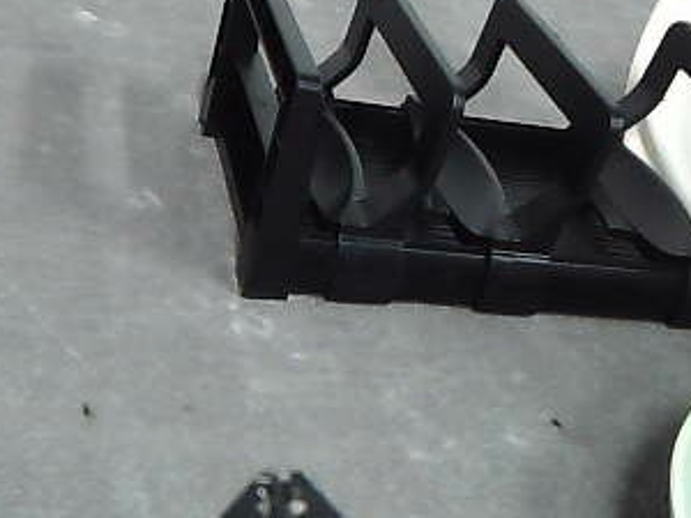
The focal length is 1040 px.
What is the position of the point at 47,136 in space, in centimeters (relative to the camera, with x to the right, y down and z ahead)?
(-11.4, -4.7, 39.7)

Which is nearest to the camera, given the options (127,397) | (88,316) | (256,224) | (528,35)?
(127,397)

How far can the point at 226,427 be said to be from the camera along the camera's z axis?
0.296m

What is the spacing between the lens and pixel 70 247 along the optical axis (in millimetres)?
345

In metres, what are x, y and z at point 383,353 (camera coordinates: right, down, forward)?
(0.012, 0.031, 0.343)

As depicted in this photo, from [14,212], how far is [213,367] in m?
0.094

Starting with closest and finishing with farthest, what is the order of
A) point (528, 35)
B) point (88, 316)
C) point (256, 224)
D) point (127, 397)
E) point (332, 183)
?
point (127, 397)
point (88, 316)
point (256, 224)
point (332, 183)
point (528, 35)

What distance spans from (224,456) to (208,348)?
0.046 meters

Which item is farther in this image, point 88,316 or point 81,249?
point 81,249

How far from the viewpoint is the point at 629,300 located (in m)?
0.395

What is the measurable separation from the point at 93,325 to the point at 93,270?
2.8cm

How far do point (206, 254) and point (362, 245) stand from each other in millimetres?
55

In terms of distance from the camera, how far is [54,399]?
28.6 centimetres

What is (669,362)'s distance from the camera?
0.384m

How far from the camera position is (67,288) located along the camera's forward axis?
12.86 inches

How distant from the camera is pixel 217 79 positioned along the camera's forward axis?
42.3 centimetres

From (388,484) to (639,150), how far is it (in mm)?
249

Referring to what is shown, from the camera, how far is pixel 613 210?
0.435 meters

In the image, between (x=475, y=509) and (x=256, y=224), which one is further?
(x=256, y=224)

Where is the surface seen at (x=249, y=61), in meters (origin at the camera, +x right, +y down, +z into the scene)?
(-0.036, -0.074, 0.391)

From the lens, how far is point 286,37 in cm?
34.3

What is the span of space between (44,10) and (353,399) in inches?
10.62

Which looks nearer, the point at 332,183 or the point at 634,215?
the point at 332,183
